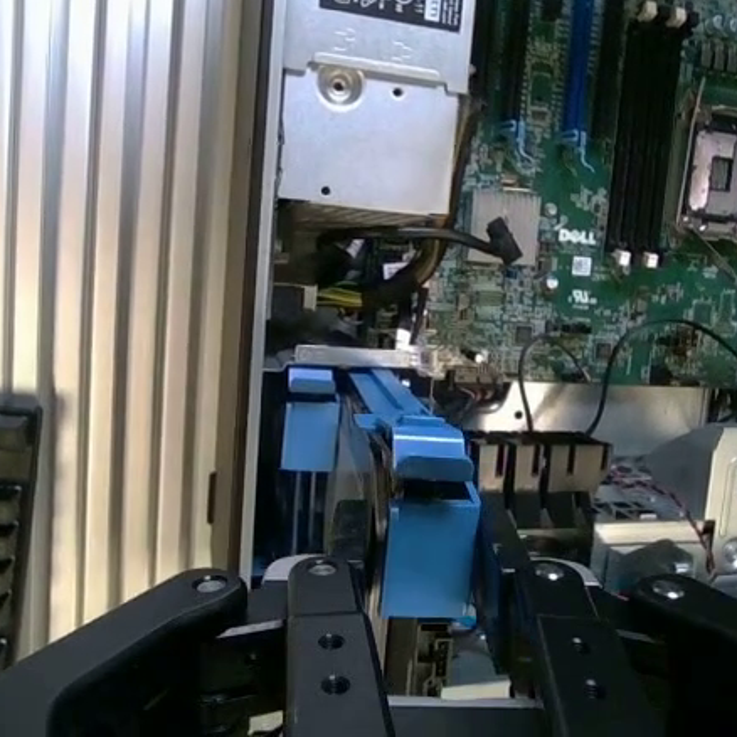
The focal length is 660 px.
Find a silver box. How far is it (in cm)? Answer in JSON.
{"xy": [374, 84], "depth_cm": 23.1}
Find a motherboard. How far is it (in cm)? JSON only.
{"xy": [640, 155], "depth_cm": 42.3}
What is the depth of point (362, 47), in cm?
22.7
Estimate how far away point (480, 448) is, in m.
0.339
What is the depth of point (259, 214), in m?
0.223
